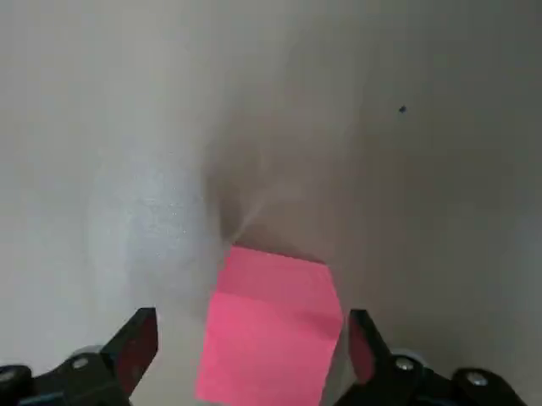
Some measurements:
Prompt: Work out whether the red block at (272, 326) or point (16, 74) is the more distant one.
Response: point (16, 74)

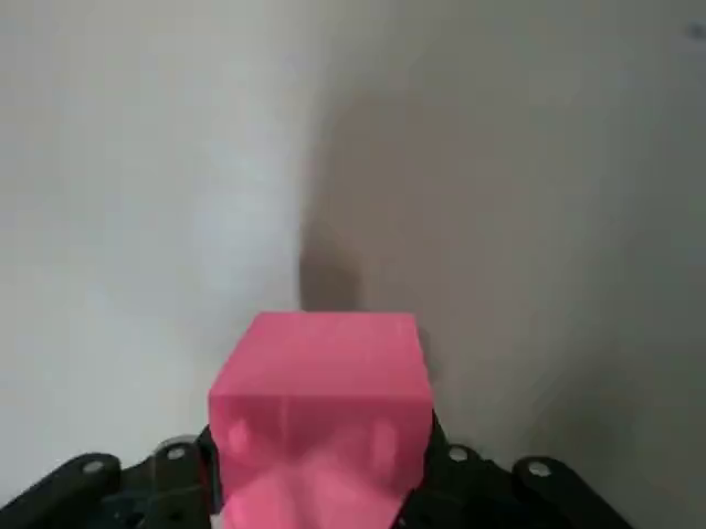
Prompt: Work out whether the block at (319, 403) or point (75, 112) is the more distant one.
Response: point (75, 112)

